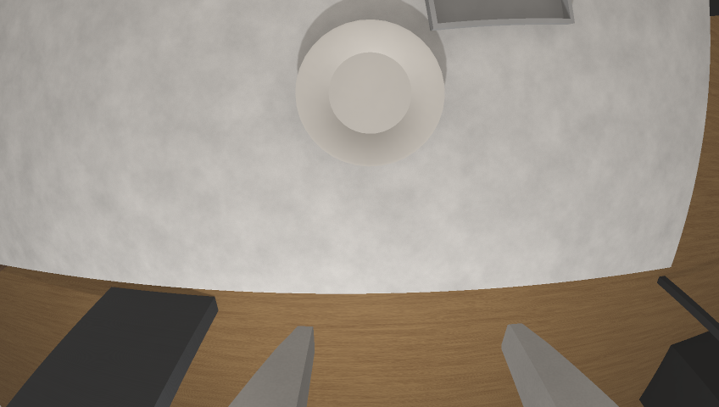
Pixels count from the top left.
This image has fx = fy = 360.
Q: Work out whether the spot at x=698, y=236 or the spot at x=135, y=188 is the more distant one.
A: the spot at x=698, y=236
Q: Judging from the image, how far is the plate at x=370, y=92 from the spot at x=532, y=66?
A: about 20 centimetres
Q: Say the depth of the plate at x=370, y=92.
A: about 39 centimetres
Q: What's the depth of the spot at x=606, y=288 in this frame?
A: about 150 centimetres
Q: What is the true 3D distance from the spot at x=135, y=188 to the spot at x=606, y=288?
A: about 197 centimetres
Q: In three-dimensional space, how far apart are the spot at x=698, y=236 and the spot at x=654, y=104?
A: about 188 centimetres
Q: Checking: how far is the spot at x=532, y=66 from my camera right now?
A: about 38 centimetres
